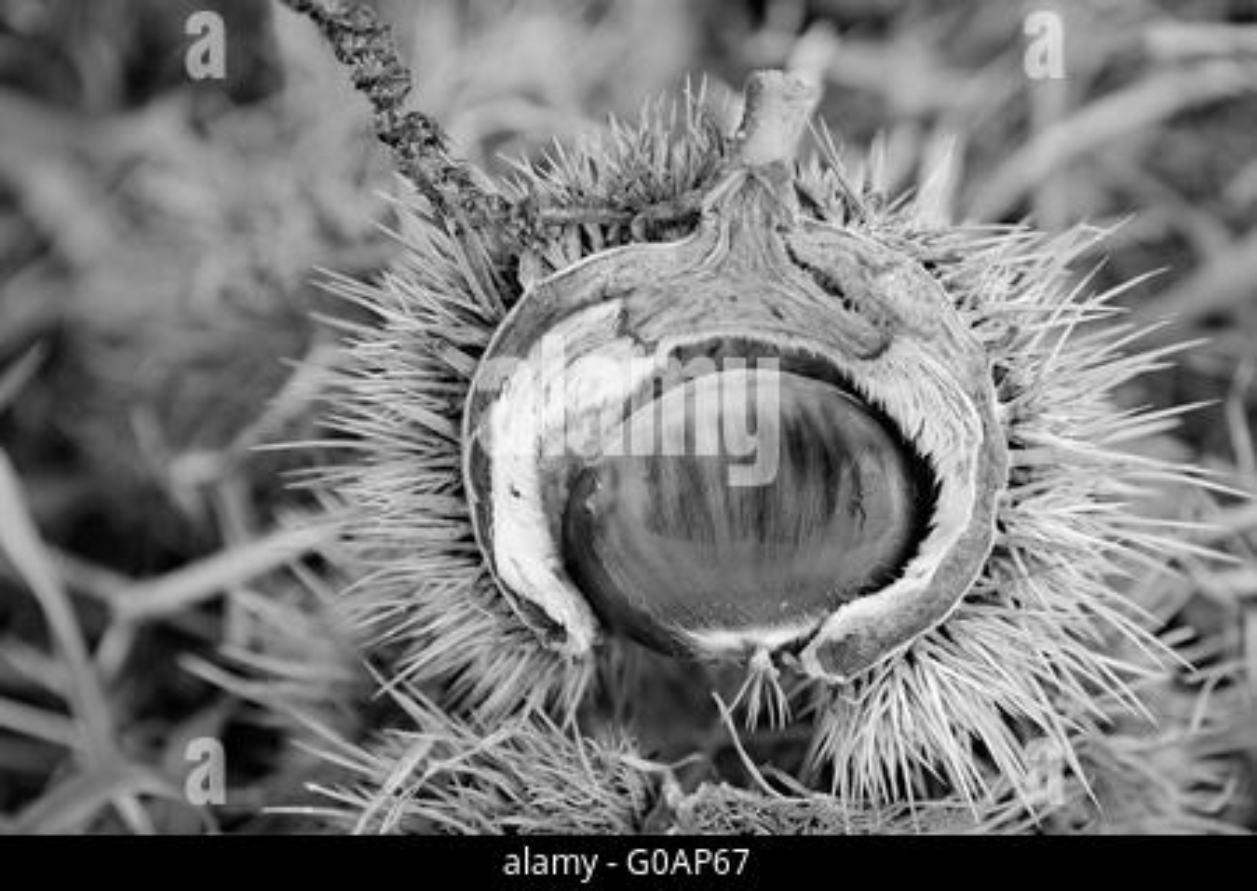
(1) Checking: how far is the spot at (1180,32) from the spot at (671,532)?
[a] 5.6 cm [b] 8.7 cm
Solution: [b]
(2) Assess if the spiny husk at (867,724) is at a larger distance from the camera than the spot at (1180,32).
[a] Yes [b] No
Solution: [b]
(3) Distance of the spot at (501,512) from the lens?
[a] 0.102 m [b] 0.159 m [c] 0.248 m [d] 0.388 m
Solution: [b]
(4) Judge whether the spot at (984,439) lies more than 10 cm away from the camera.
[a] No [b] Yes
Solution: [b]
